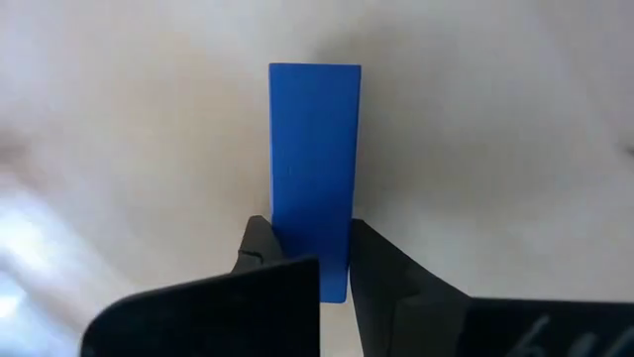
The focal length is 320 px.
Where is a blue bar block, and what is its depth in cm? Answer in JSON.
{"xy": [313, 89], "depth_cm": 7.9}
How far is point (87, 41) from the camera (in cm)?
10.0
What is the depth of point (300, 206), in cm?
8.9
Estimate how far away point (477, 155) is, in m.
0.108
